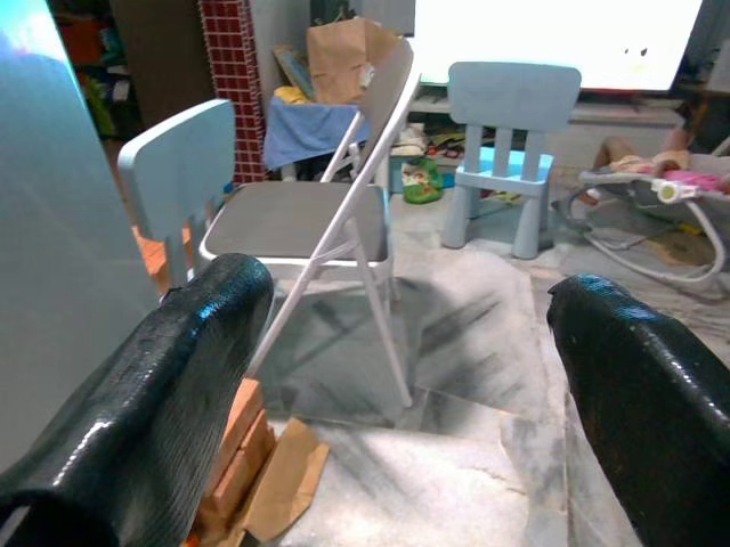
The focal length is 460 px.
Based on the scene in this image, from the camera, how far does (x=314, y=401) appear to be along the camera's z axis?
1.052 meters

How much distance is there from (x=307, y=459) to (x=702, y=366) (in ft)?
3.061

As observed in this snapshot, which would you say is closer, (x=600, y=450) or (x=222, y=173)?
(x=600, y=450)

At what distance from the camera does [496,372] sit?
1132mm

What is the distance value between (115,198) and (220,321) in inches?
23.96

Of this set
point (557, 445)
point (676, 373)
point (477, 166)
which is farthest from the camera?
point (477, 166)

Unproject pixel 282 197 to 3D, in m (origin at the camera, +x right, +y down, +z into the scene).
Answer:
(-0.188, -0.166, 1.044)

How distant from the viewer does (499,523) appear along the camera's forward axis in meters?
0.834

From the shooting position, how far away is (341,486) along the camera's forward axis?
0.888 m

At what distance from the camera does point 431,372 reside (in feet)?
3.710

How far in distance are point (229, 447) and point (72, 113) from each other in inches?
21.99

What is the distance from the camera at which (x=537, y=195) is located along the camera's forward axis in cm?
139.8

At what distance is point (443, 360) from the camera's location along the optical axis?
116.3 centimetres

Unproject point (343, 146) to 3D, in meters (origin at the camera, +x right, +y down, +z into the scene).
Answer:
(-0.051, -0.298, 1.098)

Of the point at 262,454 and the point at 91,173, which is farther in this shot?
the point at 262,454

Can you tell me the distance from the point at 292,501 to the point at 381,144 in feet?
2.150

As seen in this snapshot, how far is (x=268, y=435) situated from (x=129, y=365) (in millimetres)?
918

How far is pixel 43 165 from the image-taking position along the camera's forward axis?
48.1 centimetres

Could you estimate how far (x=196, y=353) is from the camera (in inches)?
2.61

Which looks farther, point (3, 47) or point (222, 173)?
point (222, 173)

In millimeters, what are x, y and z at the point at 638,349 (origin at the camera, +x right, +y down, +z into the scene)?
(43, 12, 71)

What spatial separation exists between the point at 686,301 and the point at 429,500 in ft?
3.323

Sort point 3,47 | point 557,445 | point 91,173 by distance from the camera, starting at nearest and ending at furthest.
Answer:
point 3,47 → point 91,173 → point 557,445
